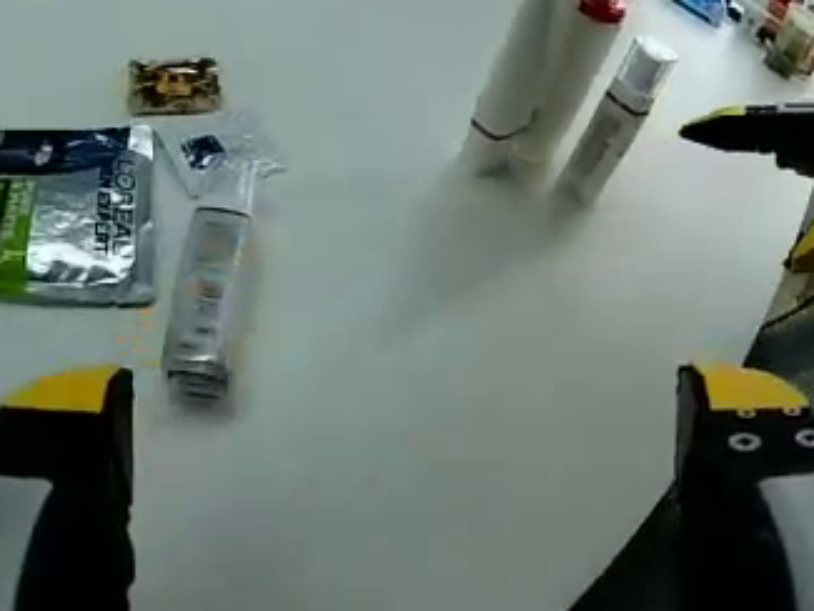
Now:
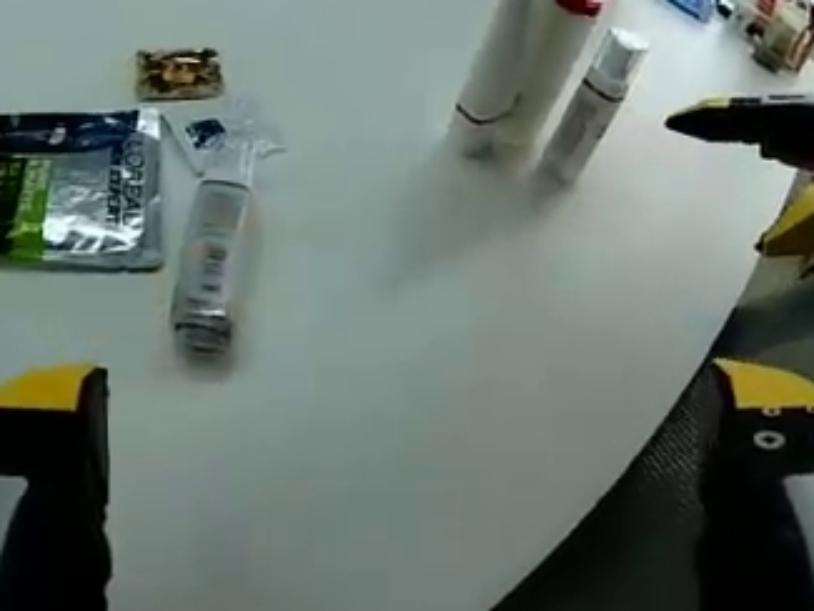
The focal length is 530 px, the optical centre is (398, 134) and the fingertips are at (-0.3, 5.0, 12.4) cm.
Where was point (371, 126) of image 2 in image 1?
[380, 142]
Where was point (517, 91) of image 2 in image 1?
[535, 104]
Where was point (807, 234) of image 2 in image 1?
out of view
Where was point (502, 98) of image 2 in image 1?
[520, 112]
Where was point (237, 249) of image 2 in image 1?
[234, 285]
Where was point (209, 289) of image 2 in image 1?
[202, 331]
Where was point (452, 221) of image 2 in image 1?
[466, 246]
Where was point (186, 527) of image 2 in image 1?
[192, 569]
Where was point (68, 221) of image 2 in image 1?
[53, 250]
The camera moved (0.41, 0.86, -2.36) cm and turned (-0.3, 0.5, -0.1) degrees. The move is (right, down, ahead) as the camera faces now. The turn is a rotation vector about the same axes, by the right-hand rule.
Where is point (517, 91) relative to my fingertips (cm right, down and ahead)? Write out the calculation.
In image 1: (535, 104)
Lens distortion: too large to triangulate
Estimated depth: about 35.9 cm
Right of the camera: about 8.2 cm
Down from the camera: about -3.0 cm
From the fingertips = (right, down, depth) - fingertips = (8.2, -3.0, 35.9) - (-0.3, 5.0, 12.4) = (8.5, -8.0, 23.5) cm
Between the fingers? no
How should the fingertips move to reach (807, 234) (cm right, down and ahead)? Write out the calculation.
In image 1: out of view, so can't triangulate
Estimated depth: about 18.6 cm
Right of the camera: about 18.8 cm
Down from the camera: about 4.6 cm
From the fingertips = (right, down, depth) - fingertips = (18.8, 4.6, 18.6) - (-0.3, 5.0, 12.4) = (19.1, -0.4, 6.2) cm
Between the fingers? no
